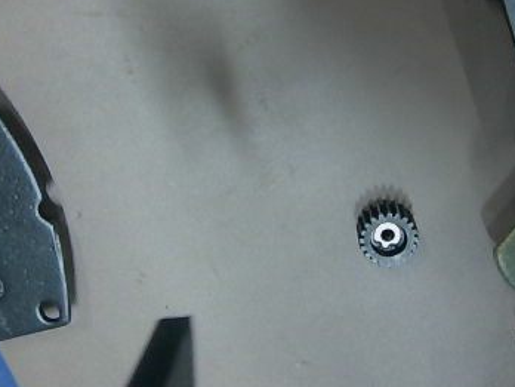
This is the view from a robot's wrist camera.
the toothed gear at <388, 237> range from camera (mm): 251
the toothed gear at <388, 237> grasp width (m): 0.02
